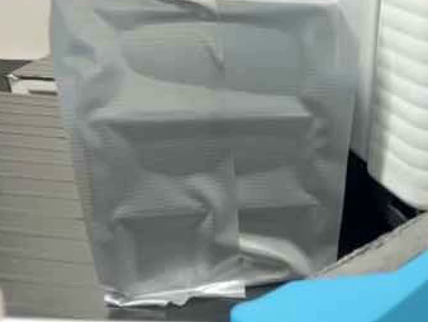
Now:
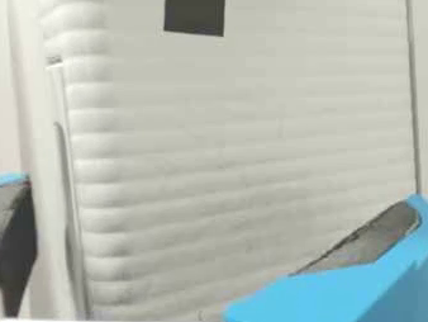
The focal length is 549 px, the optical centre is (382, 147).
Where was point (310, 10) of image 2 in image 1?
out of view
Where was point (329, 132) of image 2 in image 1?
out of view
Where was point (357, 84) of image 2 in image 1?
out of view
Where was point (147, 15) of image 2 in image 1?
out of view
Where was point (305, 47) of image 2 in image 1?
out of view
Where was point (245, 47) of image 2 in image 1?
out of view
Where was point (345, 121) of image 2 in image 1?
out of view
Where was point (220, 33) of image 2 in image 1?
out of view
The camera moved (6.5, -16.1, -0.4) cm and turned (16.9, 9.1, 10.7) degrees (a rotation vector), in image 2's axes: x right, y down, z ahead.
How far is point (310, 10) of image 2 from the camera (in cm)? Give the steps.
In image 1: out of view, so can't triangulate
Estimated depth ≈ 17.9 cm
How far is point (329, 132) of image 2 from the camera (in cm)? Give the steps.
In image 1: out of view, so can't triangulate
Estimated depth ≈ 18.5 cm
